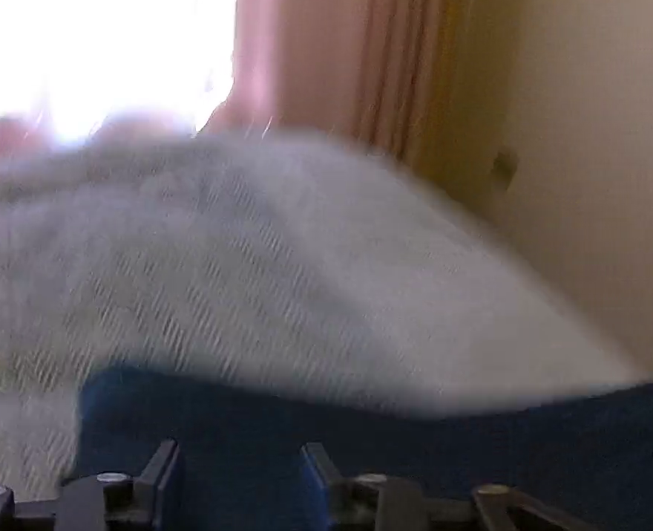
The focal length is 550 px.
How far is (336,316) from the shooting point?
1.581 feet

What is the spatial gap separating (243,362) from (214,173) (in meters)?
0.354

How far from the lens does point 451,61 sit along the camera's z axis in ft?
5.798

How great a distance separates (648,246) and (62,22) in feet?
5.196

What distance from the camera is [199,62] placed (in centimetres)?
141.4

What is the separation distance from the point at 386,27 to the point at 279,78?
377 millimetres

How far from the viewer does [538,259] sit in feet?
5.771

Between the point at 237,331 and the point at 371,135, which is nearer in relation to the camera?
the point at 237,331

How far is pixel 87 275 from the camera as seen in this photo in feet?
1.615

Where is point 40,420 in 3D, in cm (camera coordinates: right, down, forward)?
(-20.0, 10.6, 34.5)

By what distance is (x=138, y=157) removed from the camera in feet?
2.395

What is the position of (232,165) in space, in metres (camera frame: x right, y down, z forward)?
(-0.121, -0.134, 0.727)

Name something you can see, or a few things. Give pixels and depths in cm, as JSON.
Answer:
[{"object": "bed", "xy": [182, 265], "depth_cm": 51.9}]

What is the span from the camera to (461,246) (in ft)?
1.981

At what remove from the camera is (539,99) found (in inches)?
63.73

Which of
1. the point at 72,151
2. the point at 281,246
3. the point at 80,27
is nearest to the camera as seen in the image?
the point at 281,246

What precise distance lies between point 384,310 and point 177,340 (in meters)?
0.182

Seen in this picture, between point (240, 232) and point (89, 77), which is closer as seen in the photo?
point (240, 232)
